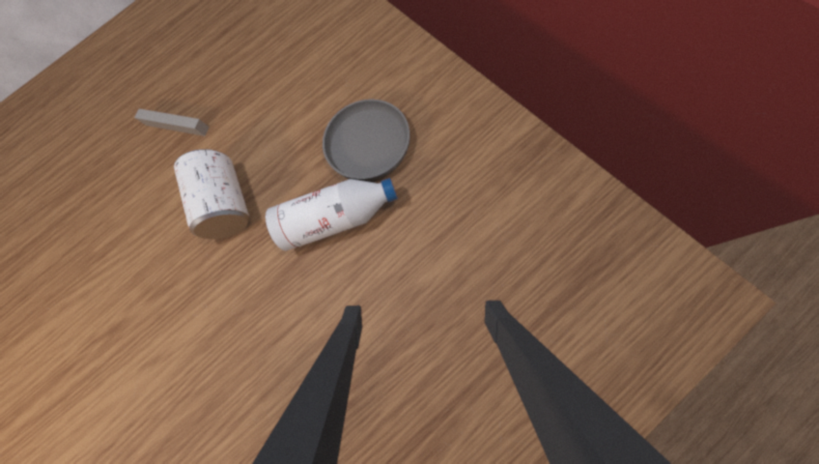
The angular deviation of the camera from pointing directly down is 18 degrees.
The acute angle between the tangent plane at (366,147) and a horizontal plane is 0 degrees.
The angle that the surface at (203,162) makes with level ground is 31 degrees.
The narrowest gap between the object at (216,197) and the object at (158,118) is 9 cm.
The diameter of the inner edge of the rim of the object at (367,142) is 13 cm.
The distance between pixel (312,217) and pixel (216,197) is 14 cm.
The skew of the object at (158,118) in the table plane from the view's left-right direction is 15 degrees.
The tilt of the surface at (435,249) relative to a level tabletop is 0 degrees.
